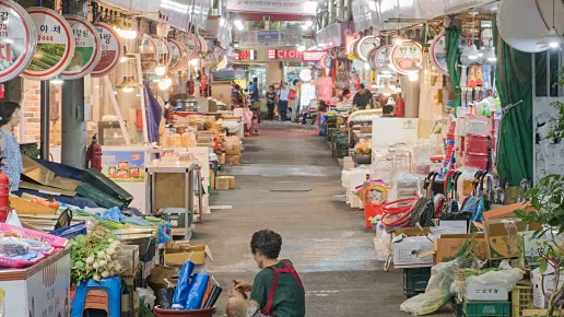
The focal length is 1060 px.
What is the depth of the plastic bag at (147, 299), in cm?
1000.0
